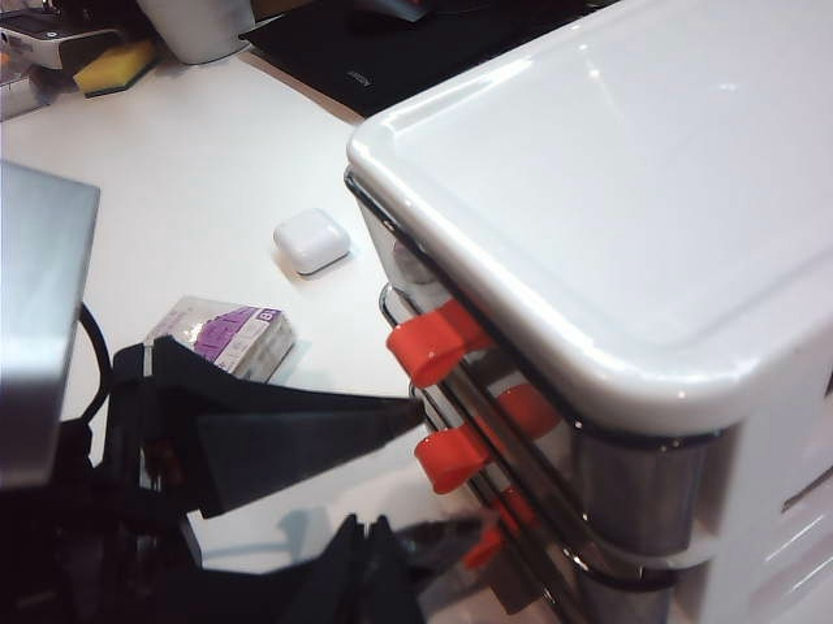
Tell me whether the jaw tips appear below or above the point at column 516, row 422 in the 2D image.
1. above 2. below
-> 2
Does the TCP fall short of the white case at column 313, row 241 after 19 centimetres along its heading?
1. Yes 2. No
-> 1
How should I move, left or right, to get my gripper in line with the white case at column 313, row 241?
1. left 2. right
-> 1
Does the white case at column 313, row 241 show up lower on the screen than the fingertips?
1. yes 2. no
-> 2
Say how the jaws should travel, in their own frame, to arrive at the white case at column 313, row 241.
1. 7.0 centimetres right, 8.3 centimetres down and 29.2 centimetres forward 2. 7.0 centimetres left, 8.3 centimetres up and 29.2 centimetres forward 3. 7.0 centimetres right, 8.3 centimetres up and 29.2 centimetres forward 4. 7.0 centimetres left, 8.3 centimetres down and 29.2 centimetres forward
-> 4
